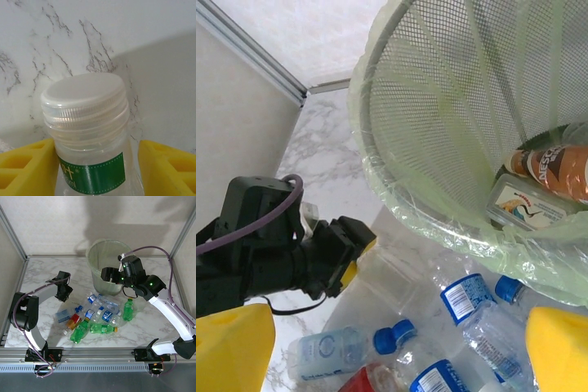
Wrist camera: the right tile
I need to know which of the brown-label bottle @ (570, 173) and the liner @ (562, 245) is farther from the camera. the brown-label bottle
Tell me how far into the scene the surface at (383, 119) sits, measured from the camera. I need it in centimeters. 24.2 cm
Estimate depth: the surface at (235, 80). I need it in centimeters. 74.6 cm
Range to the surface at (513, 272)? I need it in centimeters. 14.2 cm
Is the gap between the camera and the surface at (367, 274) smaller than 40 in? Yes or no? yes
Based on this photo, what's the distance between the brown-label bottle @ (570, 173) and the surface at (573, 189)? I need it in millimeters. 16 mm
